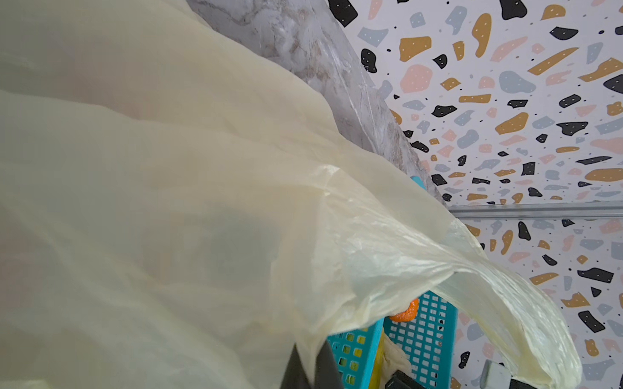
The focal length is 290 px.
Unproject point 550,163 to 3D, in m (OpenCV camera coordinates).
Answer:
(0.505, -0.060, 0.596)

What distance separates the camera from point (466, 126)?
56.8 cm

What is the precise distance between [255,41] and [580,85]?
19.21 inches

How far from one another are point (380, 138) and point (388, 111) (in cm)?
6.3

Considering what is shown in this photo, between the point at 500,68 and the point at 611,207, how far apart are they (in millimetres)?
498

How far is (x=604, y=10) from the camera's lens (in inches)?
13.45

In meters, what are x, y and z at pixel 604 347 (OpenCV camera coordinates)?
(0.620, 0.301, 0.594)

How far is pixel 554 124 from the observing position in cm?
50.7

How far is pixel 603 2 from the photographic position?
1.100 feet

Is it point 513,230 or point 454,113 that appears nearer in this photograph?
point 454,113

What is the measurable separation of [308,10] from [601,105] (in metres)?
0.483

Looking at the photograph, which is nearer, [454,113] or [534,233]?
[454,113]

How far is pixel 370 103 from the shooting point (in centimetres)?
48.2

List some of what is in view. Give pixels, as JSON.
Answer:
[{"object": "plastic bag", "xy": [133, 191]}]

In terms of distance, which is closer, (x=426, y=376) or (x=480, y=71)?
(x=426, y=376)

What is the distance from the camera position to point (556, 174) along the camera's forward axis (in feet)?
2.026

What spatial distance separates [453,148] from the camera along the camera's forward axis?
0.631m

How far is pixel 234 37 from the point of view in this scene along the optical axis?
0.274 m
